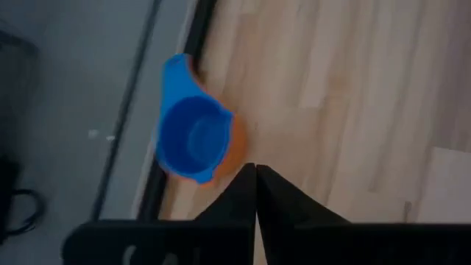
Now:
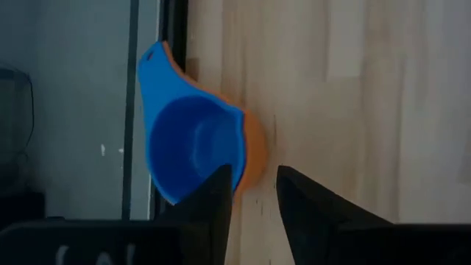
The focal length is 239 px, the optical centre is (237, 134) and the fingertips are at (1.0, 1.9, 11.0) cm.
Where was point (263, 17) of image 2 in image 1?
[262, 52]
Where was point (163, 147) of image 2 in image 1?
[170, 132]
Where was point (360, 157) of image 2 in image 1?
[309, 164]
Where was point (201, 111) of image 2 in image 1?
[203, 110]
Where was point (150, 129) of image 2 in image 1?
[164, 116]
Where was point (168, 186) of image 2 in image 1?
[172, 162]
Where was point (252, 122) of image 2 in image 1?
[238, 125]
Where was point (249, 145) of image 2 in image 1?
[233, 142]
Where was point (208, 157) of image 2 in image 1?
[200, 146]
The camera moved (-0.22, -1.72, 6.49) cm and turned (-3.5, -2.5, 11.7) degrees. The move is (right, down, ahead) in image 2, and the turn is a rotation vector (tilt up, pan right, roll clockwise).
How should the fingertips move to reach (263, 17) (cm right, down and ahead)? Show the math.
Same point in image 1: (262, 52)
Lens distortion: small
With the camera's turn undone = (262, 52) rotated by (3.5, 2.5, -11.7) degrees = (254, 30)
Parallax in y = 30 - 17 = 13 px
Pixels from centre = 30 - 134 = -104 px
Depth = (focal length × move down - pixels from centre × move ahead) / parallax = (239 × (-1.72) - (-104) × 6.49) / 13 = (-411.08 - (-674.96)) / 13 = 263.88 / 13 = 20.3 cm
Right of the camera ≈ 2.2 cm
Down from the camera ≈ -10.1 cm
From the fingertips = (right, down, depth) - fingertips = (2.2, -10.1, 20.3) - (1.0, 1.9, 11.0) = (1.2, -12.0, 9.3) cm
Between the fingers? no
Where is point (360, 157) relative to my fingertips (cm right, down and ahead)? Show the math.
Same point in image 1: (309, 164)
Lens distortion: small
With the camera's turn undone = (309, 164) rotated by (3.5, 2.5, -11.7) degrees = (323, 133)
Parallax in x = 323 - 360 = -37 px
Pixels from centre = 323 - 237 = 86 px
Depth = (focal length × move right - pixels from centre × move ahead) / parallax = (239 × (-0.22) - 86 × 6.49) / (-37) = (-52.58 - 558.14) / (-37) = -610.72 / (-37) = 16.5 cm
Right of the camera = (x - centre x) × depth / focal length = (360 - 237) × 16.5 / 239 = 8.5 cm
Down from the camera = (y - centre y) × depth / focal length = (157 - 134) × 16.5 / 239 = 1.6 cm
From the fingertips = (right, down, depth) - fingertips = (8.5, 1.6, 16.5) - (1.0, 1.9, 11.0) = (7.5, -0.3, 5.5) cm
Between the fingers? no
